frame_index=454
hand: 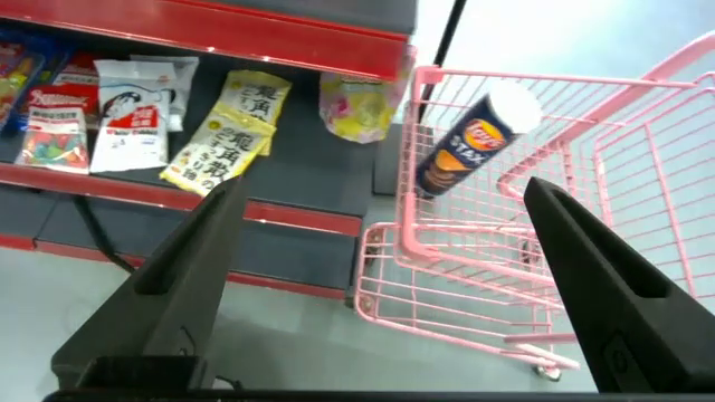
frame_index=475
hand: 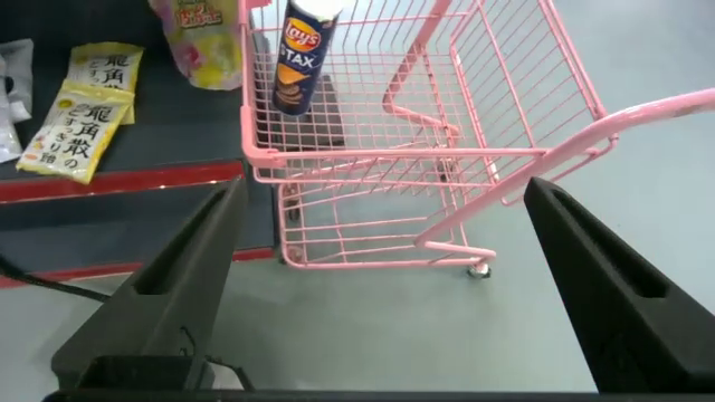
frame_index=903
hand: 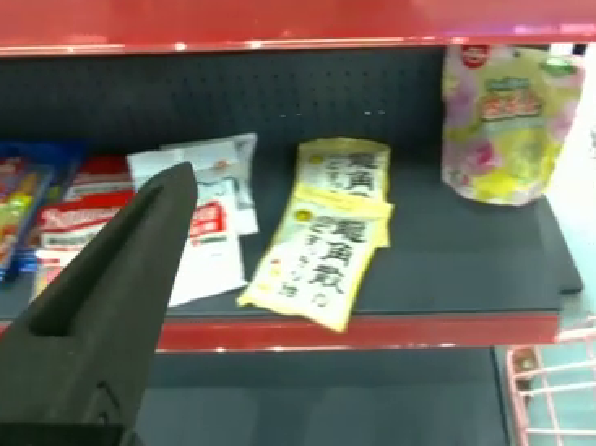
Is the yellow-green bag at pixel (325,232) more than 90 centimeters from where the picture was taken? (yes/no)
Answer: no
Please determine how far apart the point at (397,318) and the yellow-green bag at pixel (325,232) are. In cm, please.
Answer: 13.9
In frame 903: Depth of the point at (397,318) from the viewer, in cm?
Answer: 62.2
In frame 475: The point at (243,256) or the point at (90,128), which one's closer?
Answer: point at (90,128)
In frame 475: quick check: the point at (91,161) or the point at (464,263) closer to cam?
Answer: point at (91,161)
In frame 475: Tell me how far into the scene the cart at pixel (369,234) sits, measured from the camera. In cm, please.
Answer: 115.4
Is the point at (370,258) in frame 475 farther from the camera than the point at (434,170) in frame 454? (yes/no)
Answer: yes
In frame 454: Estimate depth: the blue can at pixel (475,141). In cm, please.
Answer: 46.6
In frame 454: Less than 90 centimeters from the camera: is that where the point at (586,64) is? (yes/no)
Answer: no
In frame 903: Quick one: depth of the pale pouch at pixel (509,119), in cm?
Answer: 63.8
